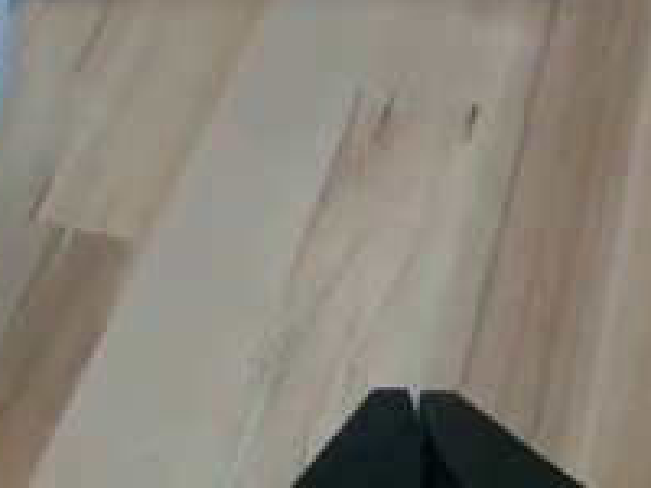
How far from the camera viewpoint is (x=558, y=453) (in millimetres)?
262

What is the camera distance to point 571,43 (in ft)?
1.149

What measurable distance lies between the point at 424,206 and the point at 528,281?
0.128ft

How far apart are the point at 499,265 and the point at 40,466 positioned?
0.135 m

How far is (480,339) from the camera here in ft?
0.928

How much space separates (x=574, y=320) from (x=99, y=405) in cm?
12.9

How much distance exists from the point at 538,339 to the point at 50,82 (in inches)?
7.23

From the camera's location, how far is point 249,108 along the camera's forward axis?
341 millimetres

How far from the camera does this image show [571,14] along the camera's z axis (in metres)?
0.358

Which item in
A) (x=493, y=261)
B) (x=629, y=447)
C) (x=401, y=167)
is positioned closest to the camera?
(x=629, y=447)

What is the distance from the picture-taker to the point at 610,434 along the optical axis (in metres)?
0.264

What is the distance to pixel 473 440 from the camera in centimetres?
9.2

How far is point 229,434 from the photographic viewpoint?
27.1 centimetres

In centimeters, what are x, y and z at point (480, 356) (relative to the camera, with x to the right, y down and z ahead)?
(4.1, 3.0, 28.0)

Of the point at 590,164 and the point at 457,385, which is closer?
the point at 457,385

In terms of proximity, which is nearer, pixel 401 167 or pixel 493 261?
pixel 493 261

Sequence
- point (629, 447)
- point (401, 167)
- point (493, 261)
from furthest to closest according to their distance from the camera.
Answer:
point (401, 167) > point (493, 261) > point (629, 447)

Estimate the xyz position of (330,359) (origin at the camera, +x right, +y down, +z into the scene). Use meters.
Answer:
(0.001, 0.031, 0.282)

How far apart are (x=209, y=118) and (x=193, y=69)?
0.079 feet

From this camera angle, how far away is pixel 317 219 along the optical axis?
312 mm

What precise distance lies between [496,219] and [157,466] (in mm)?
119

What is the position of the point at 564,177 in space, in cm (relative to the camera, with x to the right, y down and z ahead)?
(7.1, -2.0, 31.5)
